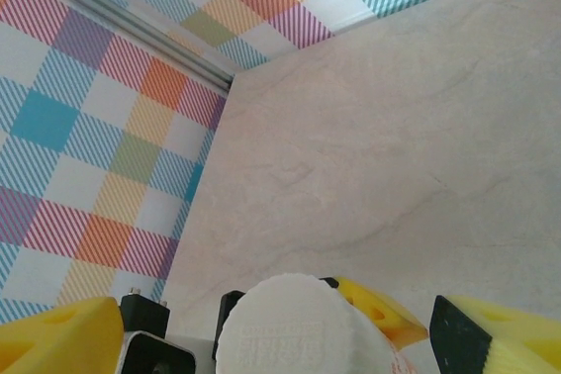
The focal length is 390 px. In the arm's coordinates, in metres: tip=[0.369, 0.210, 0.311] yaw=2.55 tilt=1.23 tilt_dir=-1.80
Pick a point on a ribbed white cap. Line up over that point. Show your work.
Ribbed white cap: pixel (290, 345)
Spot straight below the gripper: (303, 323)
Offset right in the image ≈ -0.004 m
Offset up in the image ≈ -0.005 m
Image right, in the arm's axes = (cos(yaw), sin(yaw)) = (cos(2.55), sin(2.55)) = (-0.830, 0.558)
Image up, in the arm's axes = (-sin(yaw), cos(yaw)) = (-0.558, -0.830)
Move = offset right * image right + offset up * image up = -0.004 * (-0.830, 0.558) + (-0.005) * (-0.558, -0.830) = (0.006, 0.002) m
New position = tip + move = (0.369, 0.210) + (0.006, 0.002) = (0.375, 0.212) m
Length of the move = sqrt(0.006^2 + 0.002^2) = 0.006 m
Lined up already (within 0.02 m)? 0.006 < 0.02, so yes
